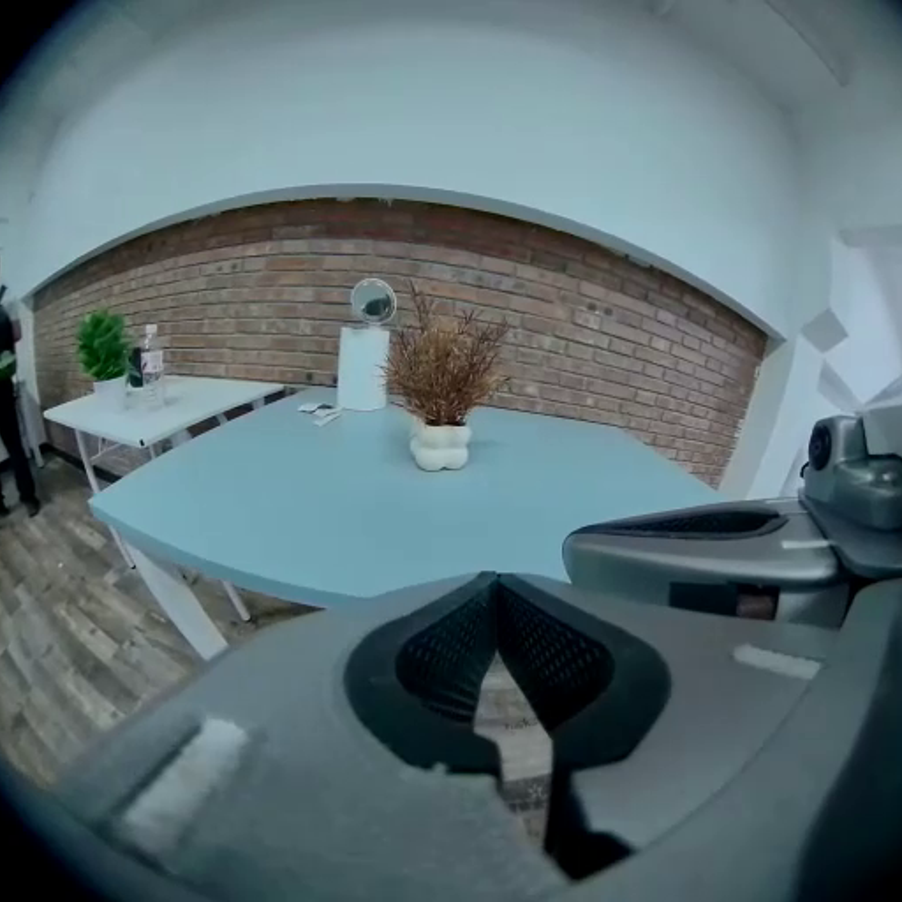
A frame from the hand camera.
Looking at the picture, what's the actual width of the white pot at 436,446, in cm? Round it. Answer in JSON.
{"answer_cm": 9}
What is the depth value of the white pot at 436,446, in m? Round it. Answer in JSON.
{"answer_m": 0.41}
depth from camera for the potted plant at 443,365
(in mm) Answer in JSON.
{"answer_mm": 361}
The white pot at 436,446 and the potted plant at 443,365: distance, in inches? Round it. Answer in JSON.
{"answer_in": 5}
